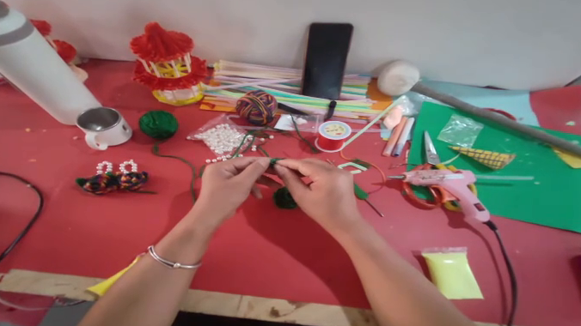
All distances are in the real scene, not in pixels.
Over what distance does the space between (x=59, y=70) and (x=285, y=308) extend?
21.26 inches

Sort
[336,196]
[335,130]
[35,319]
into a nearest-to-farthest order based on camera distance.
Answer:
[336,196] → [335,130] → [35,319]

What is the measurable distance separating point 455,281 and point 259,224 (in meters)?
0.268

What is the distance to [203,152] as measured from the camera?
454 millimetres

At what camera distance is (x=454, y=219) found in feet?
1.363

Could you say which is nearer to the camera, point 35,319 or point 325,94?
point 325,94

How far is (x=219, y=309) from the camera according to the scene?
0.300 m

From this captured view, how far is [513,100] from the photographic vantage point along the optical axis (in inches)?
24.02

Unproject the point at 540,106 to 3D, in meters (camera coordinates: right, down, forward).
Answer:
(0.489, -0.143, 0.602)

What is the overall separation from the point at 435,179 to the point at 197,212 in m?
0.346

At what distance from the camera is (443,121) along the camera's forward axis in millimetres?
540

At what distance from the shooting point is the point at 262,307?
1.004 ft

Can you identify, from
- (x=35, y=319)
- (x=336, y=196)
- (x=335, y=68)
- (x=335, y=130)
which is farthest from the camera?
(x=35, y=319)

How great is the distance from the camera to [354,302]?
324 millimetres

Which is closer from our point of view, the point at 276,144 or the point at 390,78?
the point at 276,144

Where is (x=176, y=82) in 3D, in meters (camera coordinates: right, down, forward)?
(-0.196, -0.182, 0.468)

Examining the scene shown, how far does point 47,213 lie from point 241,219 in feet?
0.927

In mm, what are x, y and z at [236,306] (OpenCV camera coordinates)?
(-66, 233, 304)

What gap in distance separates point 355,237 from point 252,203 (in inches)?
6.34

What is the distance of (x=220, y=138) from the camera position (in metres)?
0.466

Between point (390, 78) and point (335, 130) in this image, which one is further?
point (390, 78)

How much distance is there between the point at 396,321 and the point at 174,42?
0.567 metres

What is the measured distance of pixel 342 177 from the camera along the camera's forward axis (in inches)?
12.06
